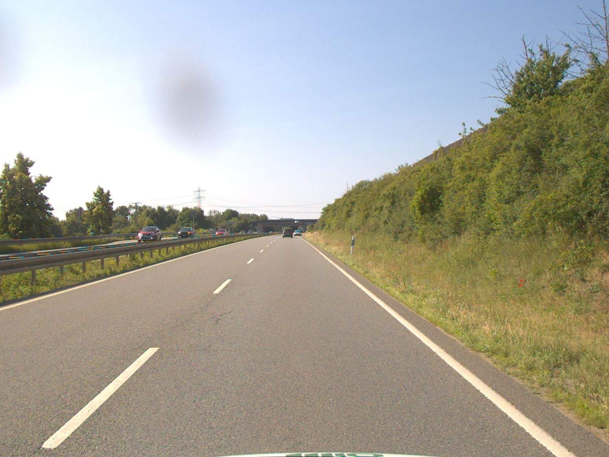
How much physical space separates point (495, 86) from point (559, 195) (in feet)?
40.1

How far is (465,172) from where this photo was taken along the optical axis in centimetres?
2408

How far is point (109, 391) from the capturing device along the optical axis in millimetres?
5667

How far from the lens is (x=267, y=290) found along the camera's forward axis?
1487cm

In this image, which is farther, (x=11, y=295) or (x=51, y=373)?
(x=11, y=295)

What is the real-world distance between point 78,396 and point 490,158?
2039 cm

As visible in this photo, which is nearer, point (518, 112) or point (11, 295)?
point (11, 295)

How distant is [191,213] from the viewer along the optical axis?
51.9 meters

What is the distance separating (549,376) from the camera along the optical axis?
6023 millimetres

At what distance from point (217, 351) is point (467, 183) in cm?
1814

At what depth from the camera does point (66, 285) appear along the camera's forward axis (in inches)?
639

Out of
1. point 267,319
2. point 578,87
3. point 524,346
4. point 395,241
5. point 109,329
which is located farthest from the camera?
point 395,241

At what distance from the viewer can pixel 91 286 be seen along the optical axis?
15852 millimetres

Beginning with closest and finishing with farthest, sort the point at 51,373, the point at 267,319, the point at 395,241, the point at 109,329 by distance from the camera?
the point at 51,373
the point at 109,329
the point at 267,319
the point at 395,241

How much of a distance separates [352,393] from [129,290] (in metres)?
10.3

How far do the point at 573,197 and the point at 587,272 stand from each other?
6.06 ft

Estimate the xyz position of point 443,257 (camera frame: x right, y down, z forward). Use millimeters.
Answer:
(5002, 997, 22109)

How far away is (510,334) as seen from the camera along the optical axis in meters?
7.91

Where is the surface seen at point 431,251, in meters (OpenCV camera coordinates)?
(5.33, 0.94, 25.89)

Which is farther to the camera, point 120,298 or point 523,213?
point 523,213

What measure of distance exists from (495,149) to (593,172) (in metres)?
10.1

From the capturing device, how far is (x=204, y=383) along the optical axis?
6059mm

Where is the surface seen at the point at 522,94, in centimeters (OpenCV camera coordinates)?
(907, -532, 2560)
